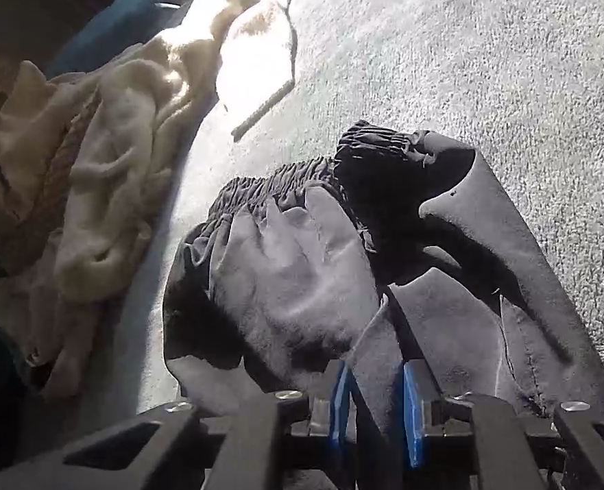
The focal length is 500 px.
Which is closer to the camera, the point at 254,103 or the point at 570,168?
the point at 570,168

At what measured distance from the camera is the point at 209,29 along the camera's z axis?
1.924 ft

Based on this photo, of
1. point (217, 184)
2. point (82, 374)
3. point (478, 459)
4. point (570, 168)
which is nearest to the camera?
point (478, 459)

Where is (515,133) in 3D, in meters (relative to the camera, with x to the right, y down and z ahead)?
(0.104, -0.056, 0.232)

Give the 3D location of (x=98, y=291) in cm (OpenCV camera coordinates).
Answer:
(-22.9, 5.1, 53.8)

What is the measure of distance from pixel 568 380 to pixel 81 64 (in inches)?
39.38

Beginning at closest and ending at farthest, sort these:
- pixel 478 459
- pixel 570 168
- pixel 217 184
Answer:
pixel 478 459 < pixel 570 168 < pixel 217 184

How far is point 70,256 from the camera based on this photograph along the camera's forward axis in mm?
531

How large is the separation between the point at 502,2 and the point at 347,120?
0.13 metres

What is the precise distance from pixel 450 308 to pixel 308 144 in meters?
0.24

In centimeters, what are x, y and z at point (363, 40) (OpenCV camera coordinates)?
(4.5, -16.2, 37.9)

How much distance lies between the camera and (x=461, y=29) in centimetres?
29.6

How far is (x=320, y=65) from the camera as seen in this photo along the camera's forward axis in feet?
1.35

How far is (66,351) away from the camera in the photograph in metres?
0.56

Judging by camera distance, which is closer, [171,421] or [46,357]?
[171,421]

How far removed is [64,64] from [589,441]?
3.528ft

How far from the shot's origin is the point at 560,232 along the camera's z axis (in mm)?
195

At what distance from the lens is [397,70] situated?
0.33 metres

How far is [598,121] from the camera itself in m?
0.20

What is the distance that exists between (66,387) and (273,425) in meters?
0.58

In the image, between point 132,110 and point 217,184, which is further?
point 132,110

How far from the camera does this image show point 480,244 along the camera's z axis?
169mm

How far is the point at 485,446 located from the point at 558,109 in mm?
200
